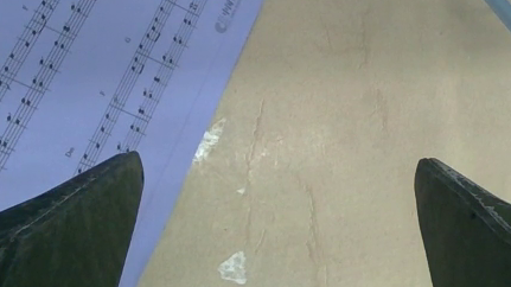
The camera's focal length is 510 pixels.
Sideways distance, fingertips to the lavender sheet-music page seen at 21,26?
A: right by 13.3 centimeters
B: left by 13.3 centimeters
-> B
Tell me whether the jaws would still fall short of the lavender sheet-music page seen at 21,26 once pushed 8 centimeters along their axis.
A: No
B: Yes
-> B
